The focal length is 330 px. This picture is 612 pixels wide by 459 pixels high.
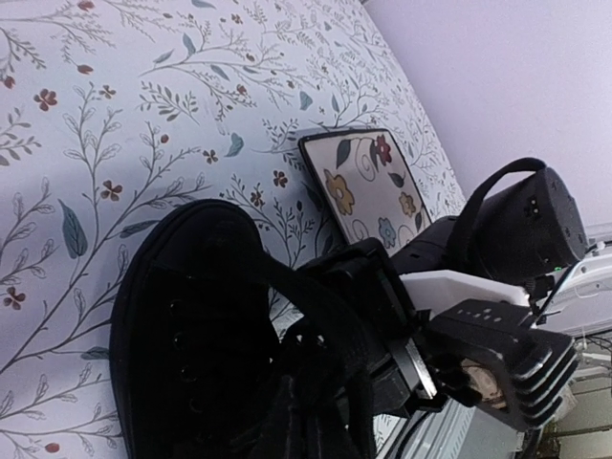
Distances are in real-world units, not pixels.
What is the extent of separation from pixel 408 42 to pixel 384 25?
81mm

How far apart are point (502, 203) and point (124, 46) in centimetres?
28.3

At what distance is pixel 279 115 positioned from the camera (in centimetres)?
30.8

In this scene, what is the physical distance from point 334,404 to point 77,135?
202 millimetres

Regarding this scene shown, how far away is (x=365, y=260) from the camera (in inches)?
5.60

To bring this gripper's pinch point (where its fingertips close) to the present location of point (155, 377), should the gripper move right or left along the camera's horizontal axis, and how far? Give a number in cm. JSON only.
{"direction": "left", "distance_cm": 7.1}

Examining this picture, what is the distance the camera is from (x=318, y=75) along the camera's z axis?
1.278ft

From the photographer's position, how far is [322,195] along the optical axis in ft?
0.944

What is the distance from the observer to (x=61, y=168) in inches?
6.07

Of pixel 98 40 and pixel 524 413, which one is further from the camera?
pixel 98 40

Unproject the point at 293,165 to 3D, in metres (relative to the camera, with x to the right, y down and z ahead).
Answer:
(-0.009, -0.055, 0.298)

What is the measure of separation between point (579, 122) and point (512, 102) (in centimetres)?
16.2

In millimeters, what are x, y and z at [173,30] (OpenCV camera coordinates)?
(-117, -176, 243)

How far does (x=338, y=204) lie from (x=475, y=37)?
1.983ft

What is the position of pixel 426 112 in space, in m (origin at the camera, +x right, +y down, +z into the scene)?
(0.294, -0.269, 0.712)

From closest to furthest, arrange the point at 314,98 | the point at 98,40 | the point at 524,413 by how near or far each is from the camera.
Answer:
the point at 524,413
the point at 98,40
the point at 314,98

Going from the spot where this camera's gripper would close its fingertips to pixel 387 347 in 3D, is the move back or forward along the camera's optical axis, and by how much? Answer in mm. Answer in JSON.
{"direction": "forward", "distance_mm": 40}

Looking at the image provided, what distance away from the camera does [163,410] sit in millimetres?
129

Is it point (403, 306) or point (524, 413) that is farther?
point (403, 306)

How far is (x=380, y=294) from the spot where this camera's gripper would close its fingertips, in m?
0.061

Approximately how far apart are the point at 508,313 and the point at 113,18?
1.038 ft

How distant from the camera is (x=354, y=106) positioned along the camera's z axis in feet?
1.395

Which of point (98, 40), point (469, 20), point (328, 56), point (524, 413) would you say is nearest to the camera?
point (524, 413)

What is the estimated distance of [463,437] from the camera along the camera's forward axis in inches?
14.99

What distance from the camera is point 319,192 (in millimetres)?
288

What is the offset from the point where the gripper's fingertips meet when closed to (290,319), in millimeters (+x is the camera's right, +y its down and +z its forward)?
(-10, 20, 148)
